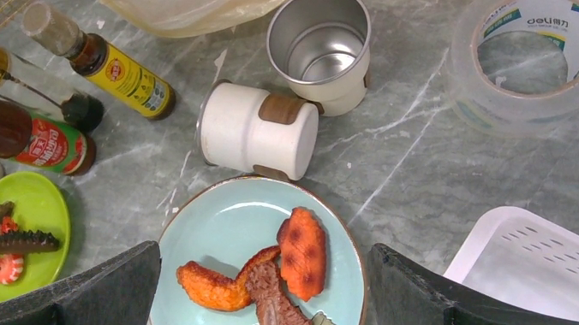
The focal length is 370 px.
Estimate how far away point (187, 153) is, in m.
0.385
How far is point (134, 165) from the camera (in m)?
0.402
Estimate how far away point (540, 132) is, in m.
0.286
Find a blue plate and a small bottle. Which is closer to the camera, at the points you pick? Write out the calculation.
Blue plate: at (223, 226), depth ≈ 34.8 cm
Small bottle: at (103, 64), depth ≈ 30.4 cm
Comparison: 30.4 < 34.8
Closer: small bottle
